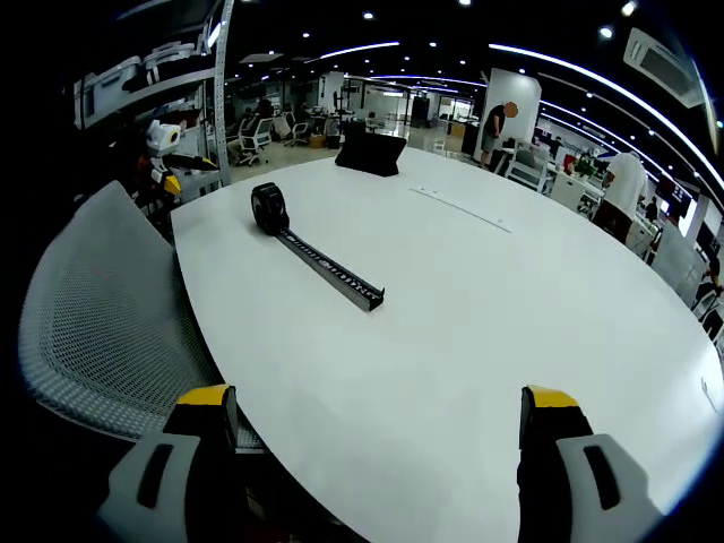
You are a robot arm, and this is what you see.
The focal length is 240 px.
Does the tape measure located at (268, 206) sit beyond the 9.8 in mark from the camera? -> yes
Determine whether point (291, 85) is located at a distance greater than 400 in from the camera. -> no
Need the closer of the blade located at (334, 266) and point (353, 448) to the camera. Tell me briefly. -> Point (353, 448) is closer.
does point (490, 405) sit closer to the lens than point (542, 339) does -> yes
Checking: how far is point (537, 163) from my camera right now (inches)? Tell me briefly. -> 77 in, roughly.
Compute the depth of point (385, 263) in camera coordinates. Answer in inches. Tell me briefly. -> About 15 in.
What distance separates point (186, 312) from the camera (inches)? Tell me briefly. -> Close to 11 in.
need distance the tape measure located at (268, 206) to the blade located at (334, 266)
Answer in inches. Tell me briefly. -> My estimate is 7 in.
